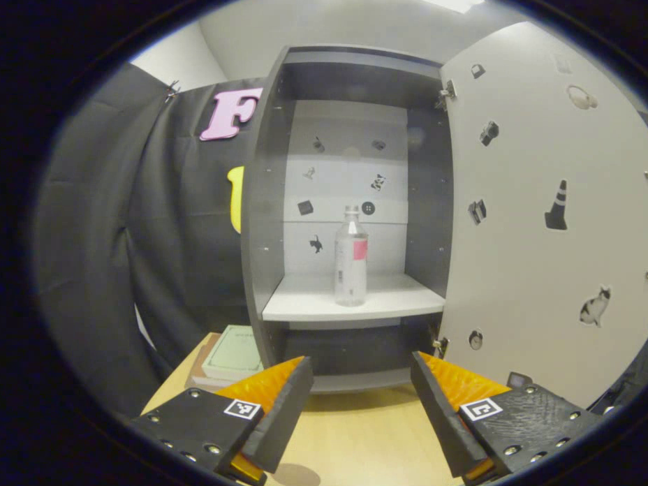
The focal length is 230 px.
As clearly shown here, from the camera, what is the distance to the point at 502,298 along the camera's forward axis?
23.2 cm

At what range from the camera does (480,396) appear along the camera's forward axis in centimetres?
6.4

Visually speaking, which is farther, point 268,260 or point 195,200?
point 195,200

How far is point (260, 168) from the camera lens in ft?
1.208

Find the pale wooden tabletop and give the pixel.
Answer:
(364, 447)

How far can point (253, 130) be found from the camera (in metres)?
0.317

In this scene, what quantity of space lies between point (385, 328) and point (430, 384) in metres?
0.628

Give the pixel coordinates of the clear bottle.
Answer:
(350, 257)

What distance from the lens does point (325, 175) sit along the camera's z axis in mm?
635

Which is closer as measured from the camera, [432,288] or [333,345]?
[432,288]

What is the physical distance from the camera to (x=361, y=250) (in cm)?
40.0

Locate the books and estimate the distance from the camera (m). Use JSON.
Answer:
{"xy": [230, 352], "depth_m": 0.540}

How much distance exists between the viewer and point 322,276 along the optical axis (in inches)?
25.00

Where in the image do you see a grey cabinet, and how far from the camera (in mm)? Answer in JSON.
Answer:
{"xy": [259, 223], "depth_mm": 394}

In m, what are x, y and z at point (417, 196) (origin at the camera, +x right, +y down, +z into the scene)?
(0.254, -0.149, 0.566)

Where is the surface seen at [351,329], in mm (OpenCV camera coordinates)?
(80, 317, 663)

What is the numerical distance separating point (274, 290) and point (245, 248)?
7.63 inches

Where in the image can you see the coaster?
[297,475]

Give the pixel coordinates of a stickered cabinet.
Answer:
[343,202]

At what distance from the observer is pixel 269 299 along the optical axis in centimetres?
44.5

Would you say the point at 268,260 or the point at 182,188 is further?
the point at 182,188

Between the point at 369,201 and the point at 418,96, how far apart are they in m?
0.403

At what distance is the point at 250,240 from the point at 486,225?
1.225 feet
